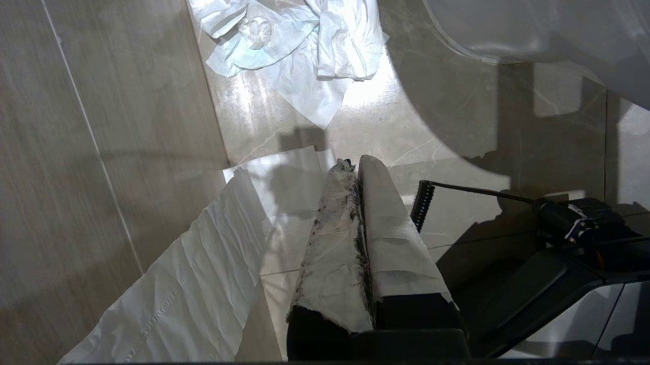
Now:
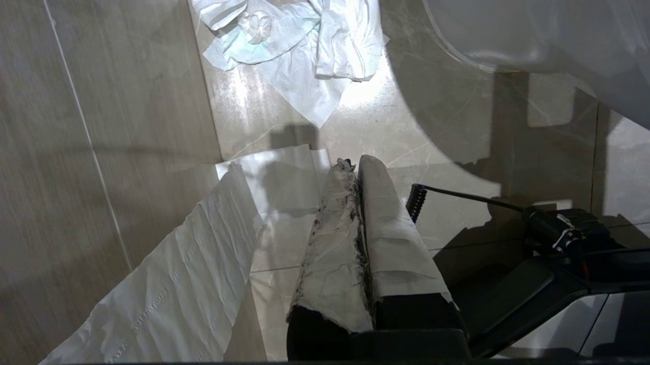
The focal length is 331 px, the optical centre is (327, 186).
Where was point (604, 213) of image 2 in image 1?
[619, 201]
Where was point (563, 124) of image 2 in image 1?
[571, 113]
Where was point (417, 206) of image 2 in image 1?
[426, 203]
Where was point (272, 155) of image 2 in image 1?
[278, 158]
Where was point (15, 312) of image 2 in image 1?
[34, 321]
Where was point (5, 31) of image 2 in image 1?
[14, 51]
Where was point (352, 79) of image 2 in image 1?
[354, 78]
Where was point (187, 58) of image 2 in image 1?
[190, 67]
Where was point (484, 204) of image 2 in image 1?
[494, 197]
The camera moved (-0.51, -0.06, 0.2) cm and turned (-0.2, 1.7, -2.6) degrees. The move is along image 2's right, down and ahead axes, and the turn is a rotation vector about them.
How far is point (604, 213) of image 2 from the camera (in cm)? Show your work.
Match in image 1: (619, 201)
Lens distortion: small
Without the rotation = (619, 201) rotated by (0.2, -1.7, 2.6) degrees = (601, 212)
Parallax in x = 601 − 604 = -3 px, too small to triangulate
Depth ≈ 61.0 cm
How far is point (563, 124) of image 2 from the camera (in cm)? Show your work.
Match in image 1: (571, 113)
Lens distortion: small
Without the rotation = (571, 113) rotated by (0.2, -1.7, 2.6) degrees = (559, 124)
Parallax in x = 559 − 563 = -4 px, too small to triangulate
Depth ≈ 57.0 cm
